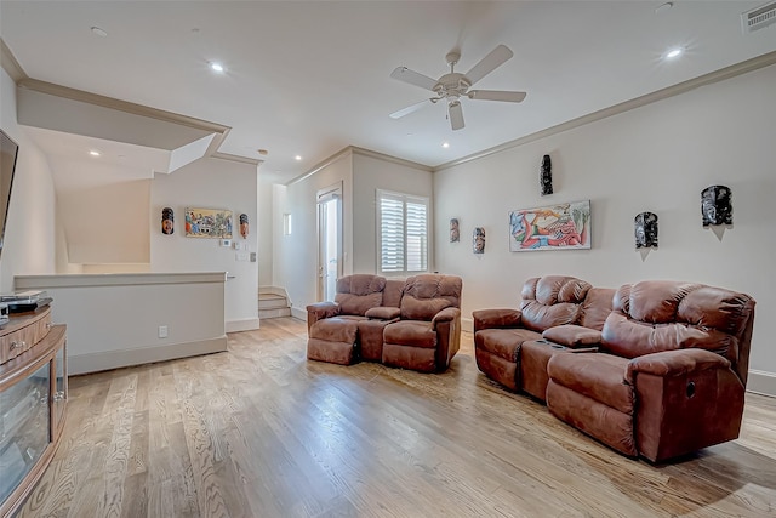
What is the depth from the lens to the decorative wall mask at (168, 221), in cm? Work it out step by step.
Opposite edges: (167, 207), (167, 235)
True size across the line of sight ≈ 41.7 cm
Size in pixels = 235 - 207 = 28 px
Focal length ≈ 320 px
Distance from the camera = focal length * true size / size in pixels = 320 * 41.7 / 28 = 476.6 cm
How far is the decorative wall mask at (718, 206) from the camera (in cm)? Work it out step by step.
Opposite edges: (716, 184), (716, 226)
True size across the line of sight ≈ 39.1 cm
Size in pixels = 226 - 184 = 42 px
Distance from the camera = focal length * true size / size in pixels = 320 * 39.1 / 42 = 297.9 cm
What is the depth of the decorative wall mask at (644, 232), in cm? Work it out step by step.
Opposite edges: (645, 211), (646, 248)
True size across the line of sight ≈ 40.3 cm
Size in pixels = sqrt((646 - 645)^2 + (248 - 211)^2) = 37 px
Distance from the camera = focal length * true size / size in pixels = 320 * 40.3 / 37 = 348.5 cm
